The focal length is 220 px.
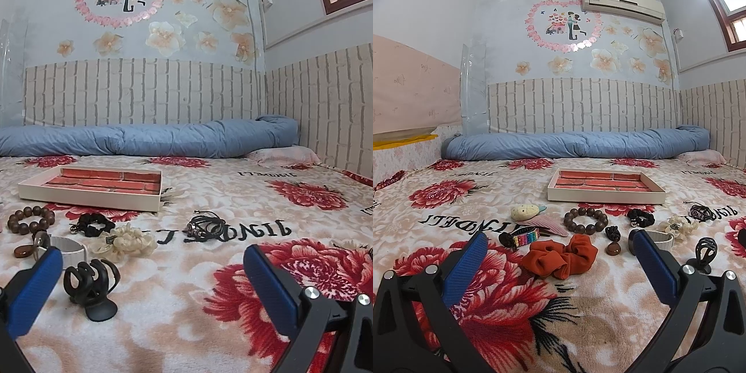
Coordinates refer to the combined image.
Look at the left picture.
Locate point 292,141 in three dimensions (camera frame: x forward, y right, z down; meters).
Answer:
(1.151, 0.622, -0.252)

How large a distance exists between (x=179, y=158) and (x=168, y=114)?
52.4cm

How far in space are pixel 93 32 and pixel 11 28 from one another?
29.27 inches

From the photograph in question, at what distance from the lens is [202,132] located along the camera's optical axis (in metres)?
1.140

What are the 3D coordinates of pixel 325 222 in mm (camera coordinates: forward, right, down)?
(397, 300, 76)

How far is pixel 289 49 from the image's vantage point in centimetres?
116.2

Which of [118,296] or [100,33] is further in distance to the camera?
[100,33]

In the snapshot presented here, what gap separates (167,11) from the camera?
1237mm

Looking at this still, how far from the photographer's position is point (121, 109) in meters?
1.384

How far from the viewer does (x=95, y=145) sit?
1.000 m

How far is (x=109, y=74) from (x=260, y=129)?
40.97 inches

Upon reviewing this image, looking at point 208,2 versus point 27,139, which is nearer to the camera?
point 27,139

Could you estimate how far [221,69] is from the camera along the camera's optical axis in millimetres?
1444

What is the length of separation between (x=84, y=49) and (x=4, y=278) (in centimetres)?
156.8

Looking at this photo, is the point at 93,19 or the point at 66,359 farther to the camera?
the point at 93,19

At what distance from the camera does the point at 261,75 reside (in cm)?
151.1

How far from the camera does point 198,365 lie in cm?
12.2
